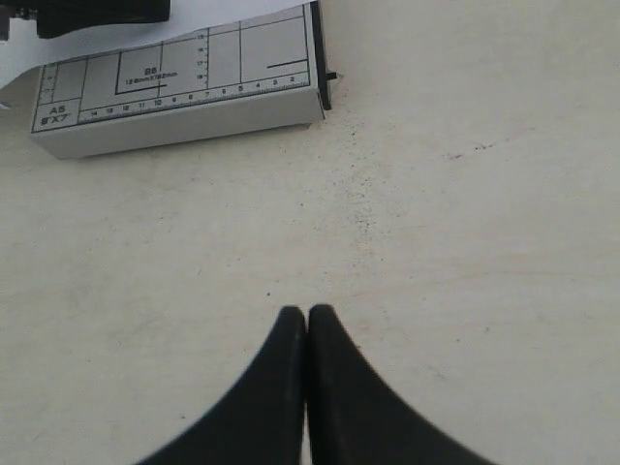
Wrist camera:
Input: closer one? the spot at 372,62 / the spot at 602,346
Output: the spot at 602,346
Input: Kindly provide the distance between the spot at 222,272 and the spot at 487,49. Give it in cm. Round it.
Output: approximately 21 centimeters
Input: Compute the depth of the spot at 222,272 in camera coordinates. Give it in cm. Round it.
Output: approximately 27 centimeters
Input: Between the spot at 602,346 and the spot at 184,351, how far is it, in cm? Round it.
Output: approximately 21 centimeters
Input: Estimate the distance between the camera and the spot at 487,49. Give it in cm. Round it.
Output: approximately 30 centimeters
Input: How far from the camera would you say the spot at 417,319 is, in cm? Round it.
Output: approximately 24 centimeters
